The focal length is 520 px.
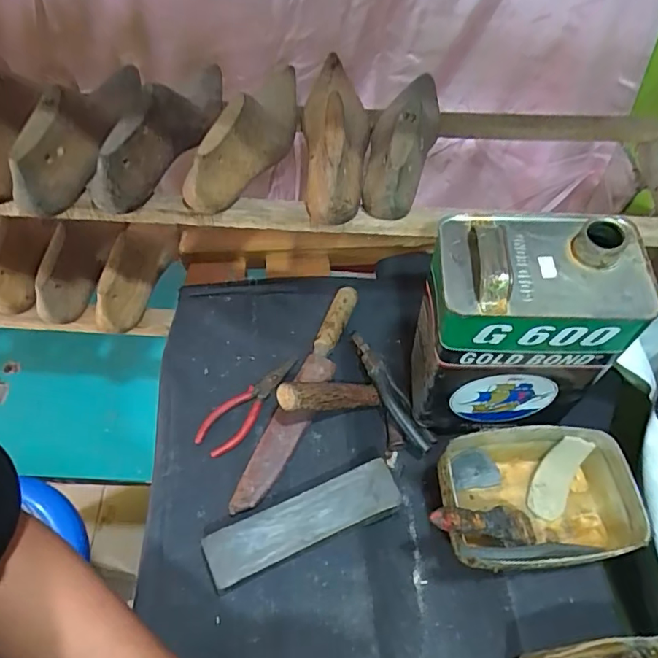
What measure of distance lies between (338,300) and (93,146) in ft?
1.036

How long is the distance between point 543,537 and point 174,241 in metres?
0.592

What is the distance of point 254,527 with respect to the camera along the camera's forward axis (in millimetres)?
496

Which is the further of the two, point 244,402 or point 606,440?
point 244,402

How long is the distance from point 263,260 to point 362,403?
0.853 feet

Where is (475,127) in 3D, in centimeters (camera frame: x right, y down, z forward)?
(17.5, -24.0, 61.8)

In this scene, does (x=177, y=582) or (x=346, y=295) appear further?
(x=346, y=295)

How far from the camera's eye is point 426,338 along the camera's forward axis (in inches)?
20.63

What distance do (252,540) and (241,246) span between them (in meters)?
0.394

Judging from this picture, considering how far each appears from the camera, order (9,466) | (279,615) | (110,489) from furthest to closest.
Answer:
(110,489) → (279,615) → (9,466)

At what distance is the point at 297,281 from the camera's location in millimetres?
692

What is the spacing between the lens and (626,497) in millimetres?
516

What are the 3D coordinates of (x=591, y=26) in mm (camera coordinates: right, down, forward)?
(377, -435, 747)

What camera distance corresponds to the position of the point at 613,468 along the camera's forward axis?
54.0 cm

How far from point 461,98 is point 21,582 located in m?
0.974

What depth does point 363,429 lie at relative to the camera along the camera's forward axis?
0.618 m

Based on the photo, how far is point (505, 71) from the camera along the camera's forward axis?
89.4 cm

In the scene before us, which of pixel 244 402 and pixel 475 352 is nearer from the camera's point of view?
pixel 475 352

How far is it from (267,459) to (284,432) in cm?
3.4

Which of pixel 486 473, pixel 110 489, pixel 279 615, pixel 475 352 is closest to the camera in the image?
pixel 475 352

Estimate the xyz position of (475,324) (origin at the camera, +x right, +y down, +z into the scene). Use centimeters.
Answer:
(11.5, -0.3, 40.6)

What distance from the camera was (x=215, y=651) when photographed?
0.470 m

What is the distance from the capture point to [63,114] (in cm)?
50.4
